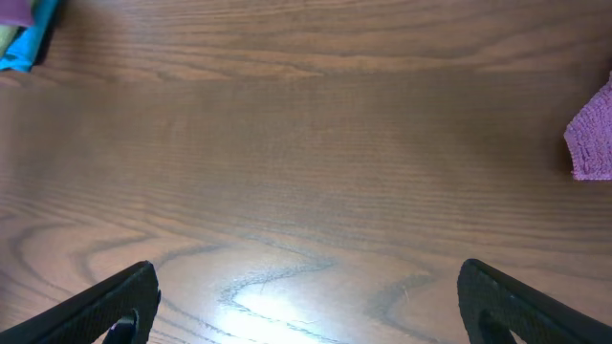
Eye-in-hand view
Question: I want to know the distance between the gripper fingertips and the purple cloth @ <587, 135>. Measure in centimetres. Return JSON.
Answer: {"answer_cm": 26.1}

